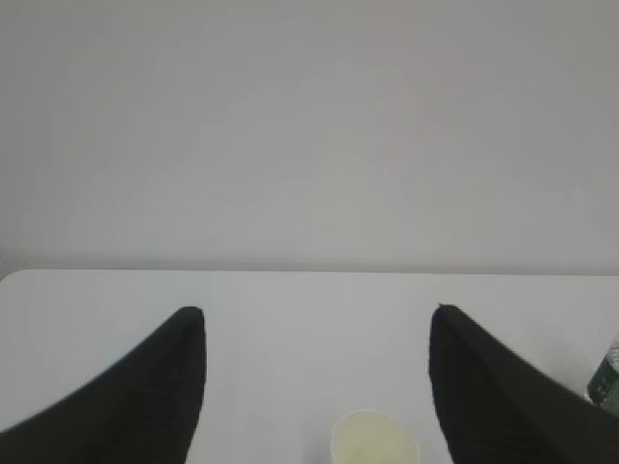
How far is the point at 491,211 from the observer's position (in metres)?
0.66

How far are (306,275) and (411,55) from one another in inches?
13.04

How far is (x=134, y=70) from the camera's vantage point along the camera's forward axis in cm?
53.0

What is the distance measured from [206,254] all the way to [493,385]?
63.9cm

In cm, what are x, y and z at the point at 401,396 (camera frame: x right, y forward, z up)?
(10.1, 52.3, -19.7)

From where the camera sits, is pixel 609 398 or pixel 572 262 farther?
pixel 572 262

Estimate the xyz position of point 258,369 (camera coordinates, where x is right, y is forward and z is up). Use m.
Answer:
(-0.057, 0.536, -0.173)

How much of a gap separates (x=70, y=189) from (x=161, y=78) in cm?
20.8

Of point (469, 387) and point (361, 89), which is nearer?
point (469, 387)

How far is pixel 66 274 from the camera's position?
2.125ft

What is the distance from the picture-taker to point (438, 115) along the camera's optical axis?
22.40 inches

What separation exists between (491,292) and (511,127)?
0.807 ft

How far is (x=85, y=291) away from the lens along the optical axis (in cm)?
62.1

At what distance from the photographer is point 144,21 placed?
1.638 feet

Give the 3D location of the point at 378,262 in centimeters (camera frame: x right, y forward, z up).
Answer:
(10.4, 71.3, -7.0)

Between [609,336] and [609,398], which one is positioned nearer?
[609,398]

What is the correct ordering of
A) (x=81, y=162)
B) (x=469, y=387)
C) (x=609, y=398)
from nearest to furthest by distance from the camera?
(x=469, y=387)
(x=609, y=398)
(x=81, y=162)

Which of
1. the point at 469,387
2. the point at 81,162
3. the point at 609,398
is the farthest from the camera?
the point at 81,162

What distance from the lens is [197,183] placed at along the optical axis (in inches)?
24.52

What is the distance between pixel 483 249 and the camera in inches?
27.61

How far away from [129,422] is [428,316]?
1.965ft

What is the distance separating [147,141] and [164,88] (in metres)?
0.08

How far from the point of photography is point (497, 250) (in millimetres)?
703
